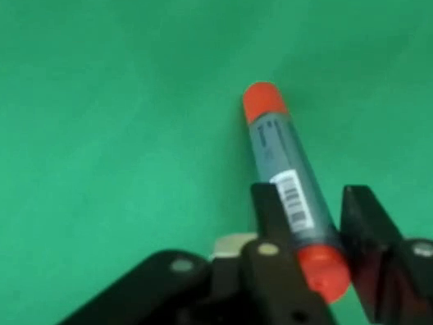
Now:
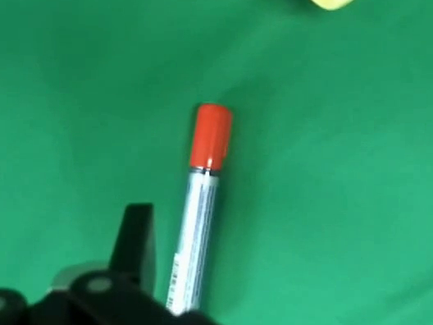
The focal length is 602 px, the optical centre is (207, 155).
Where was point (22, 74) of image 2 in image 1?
[91, 18]
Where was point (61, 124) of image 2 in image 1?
[146, 58]
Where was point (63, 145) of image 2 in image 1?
[153, 81]
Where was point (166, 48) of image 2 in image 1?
out of view
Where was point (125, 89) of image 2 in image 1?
[211, 3]
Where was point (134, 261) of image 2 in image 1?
on the gripper
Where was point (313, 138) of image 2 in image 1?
out of view
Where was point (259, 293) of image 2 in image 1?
out of view
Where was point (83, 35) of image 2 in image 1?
out of view
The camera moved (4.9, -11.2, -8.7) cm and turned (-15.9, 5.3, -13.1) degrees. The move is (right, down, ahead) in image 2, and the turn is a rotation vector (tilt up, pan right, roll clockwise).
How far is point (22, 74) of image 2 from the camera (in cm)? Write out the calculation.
In image 1: (91, 18)
Lens distortion: small
With the camera's turn undone = (91, 18) rotated by (15.9, -5.3, 13.1) degrees = (75, -213)
Disparity in y = -213 - 74 = -287 px
Pixels from centre = -213 - 155 = -368 px
Depth = (focal length · move down - pixels from centre · move ahead) / disparity = (602 · (-11.2) - (-368) · (-8.7)) / (-287) = (-6742.4 - 3201.6) / (-287) = -9944 / (-287) = 34.6 cm
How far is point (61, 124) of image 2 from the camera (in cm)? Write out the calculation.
In image 1: (146, 58)
Lens distortion: small
With the camera's turn undone = (146, 58) rotated by (15.9, -5.3, 13.1) degrees = (128, -147)
Disparity in y = -147 - 124 = -271 px
Pixels from centre = -147 - 155 = -302 px
Depth = (focal length · move down - pixels from centre · move ahead) / disparity = (602 · (-11.2) - (-302) · (-8.7)) / (-271) = (-6742.4 - 2627.4) / (-271) = -9369.8 / (-271) = 34.6 cm
